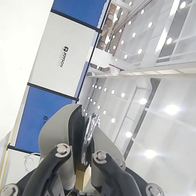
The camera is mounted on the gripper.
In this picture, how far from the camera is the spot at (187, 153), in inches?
220.8 inches
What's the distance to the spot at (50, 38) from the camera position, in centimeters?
309.1 centimeters
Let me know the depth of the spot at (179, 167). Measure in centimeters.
572.9 centimeters
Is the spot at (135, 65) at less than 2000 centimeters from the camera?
yes
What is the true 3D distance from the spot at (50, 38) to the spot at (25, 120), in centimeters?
185.8 centimeters
